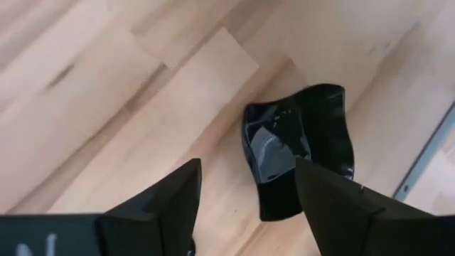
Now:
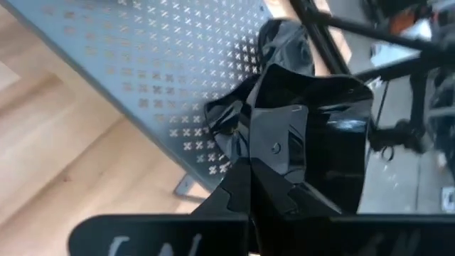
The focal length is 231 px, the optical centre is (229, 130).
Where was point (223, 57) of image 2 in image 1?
out of view
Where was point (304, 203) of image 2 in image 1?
on the gripper
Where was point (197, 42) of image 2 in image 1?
out of view
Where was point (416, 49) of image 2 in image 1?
out of view
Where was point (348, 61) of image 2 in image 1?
out of view
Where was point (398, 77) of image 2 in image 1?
out of view
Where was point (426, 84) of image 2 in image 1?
out of view
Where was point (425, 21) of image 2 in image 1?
out of view
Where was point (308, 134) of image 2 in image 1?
moved
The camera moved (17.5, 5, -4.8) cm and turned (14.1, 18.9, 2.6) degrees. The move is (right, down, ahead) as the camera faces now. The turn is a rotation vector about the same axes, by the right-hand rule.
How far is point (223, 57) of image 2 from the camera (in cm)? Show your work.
In image 1: out of view, so can't triangulate
Depth by eye ≈ 22.9 cm
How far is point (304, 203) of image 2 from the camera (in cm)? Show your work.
In image 1: it moves with the camera, so can't triangulate
Depth by eye ≈ 6.5 cm
